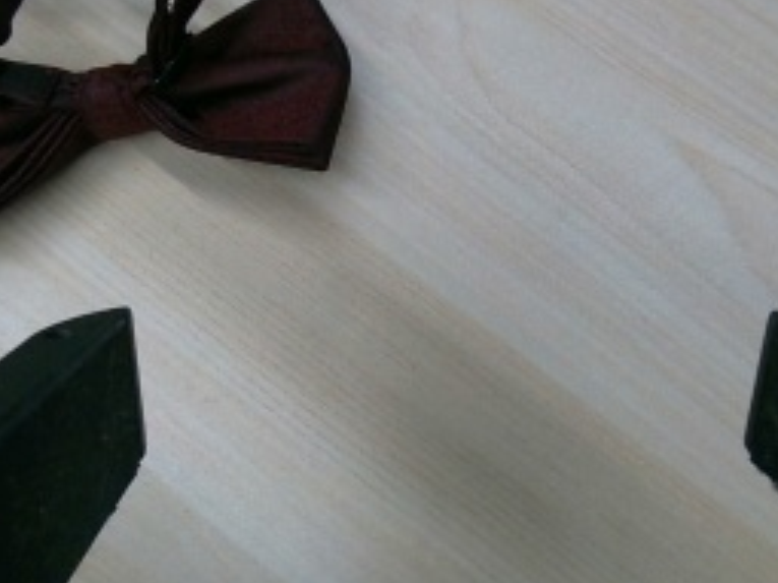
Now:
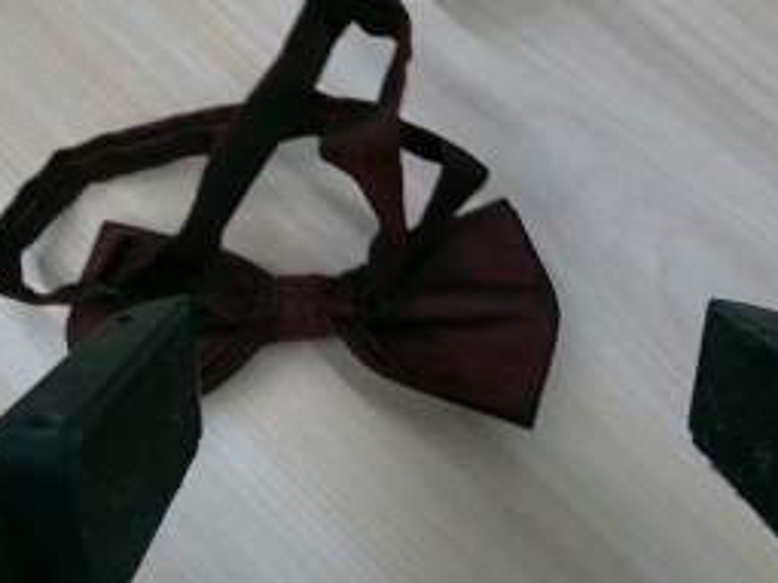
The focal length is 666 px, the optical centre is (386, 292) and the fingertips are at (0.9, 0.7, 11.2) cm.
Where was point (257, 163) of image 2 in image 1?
out of view
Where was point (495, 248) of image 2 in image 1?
[288, 20]
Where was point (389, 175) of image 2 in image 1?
out of view
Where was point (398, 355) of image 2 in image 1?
[201, 125]
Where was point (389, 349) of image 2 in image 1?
[191, 120]
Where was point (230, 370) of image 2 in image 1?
[47, 167]
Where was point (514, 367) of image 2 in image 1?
[303, 111]
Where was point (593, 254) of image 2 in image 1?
[394, 28]
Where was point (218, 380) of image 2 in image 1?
[36, 175]
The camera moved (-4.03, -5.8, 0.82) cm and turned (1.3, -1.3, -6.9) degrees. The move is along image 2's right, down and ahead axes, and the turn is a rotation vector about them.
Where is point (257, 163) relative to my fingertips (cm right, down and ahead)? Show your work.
Match in image 1: out of view, so can't triangulate
Depth ≈ 15.6 cm
Right of the camera = (x − centre x) × depth / focal length = (257 − 386) × 15.6 / 666 = -3.0 cm
Down from the camera = (y − centre y) × depth / focal length = (163 − 292) × 15.6 / 666 = -3.0 cm
From the fingertips = (right, down, depth) − fingertips = (-3.0, -3.0, 15.6) − (0.9, 0.7, 11.2) = (-3.9, -3.7, 4.4) cm
Between the fingers? no
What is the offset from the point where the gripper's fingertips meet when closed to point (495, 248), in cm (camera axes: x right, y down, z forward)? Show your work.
Match in image 1: (288, 20)
Lens distortion: small
Without the rotation = (288, 20) rotated by (-1.3, 1.3, 6.9) degrees = (336, 29)
Disparity in y = 29 − 248 = -219 px
Pixels from centre = 29 − 292 = -263 px
Depth = (focal length × move down − pixels from centre × move ahead) / disparity = (666 × (-5.8) − (-263) × 0.82) / (-219) = (-3862.8 − (-215.66)) / (-219) = -3647.14 / (-219) = 16.7 cm
Right of the camera = (x − centre x) × depth / focal length = (495 − 386) × 16.7 / 666 = 2.7 cm
Down from the camera = (y − centre y) × depth / focal length = (248 − 292) × 16.7 / 666 = -1.1 cm
From the fingertips = (right, down, depth) − fingertips = (2.7, -1.1, 16.7) − (0.9, 0.7, 11.2) = (1.8, -1.8, 5.5) cm
Between the fingers? no
